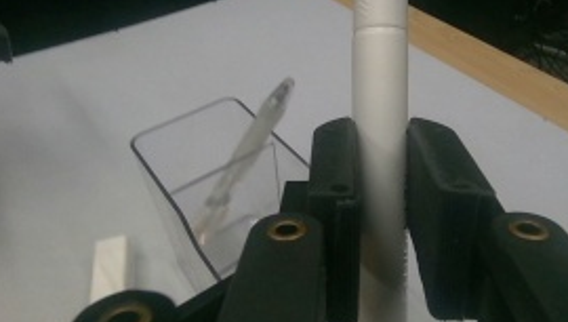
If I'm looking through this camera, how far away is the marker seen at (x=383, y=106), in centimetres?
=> Approximately 9.6 centimetres.
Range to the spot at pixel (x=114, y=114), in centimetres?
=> About 42.4 centimetres from the camera.
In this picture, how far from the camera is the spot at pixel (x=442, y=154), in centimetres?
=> Roughly 8.4 centimetres from the viewpoint.
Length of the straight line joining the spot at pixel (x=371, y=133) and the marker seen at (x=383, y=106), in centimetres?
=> Roughly 0.6 centimetres.
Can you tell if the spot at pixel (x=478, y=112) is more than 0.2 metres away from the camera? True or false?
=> true
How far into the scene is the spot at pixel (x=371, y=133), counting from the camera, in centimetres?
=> It's roughly 9.7 centimetres from the lens.
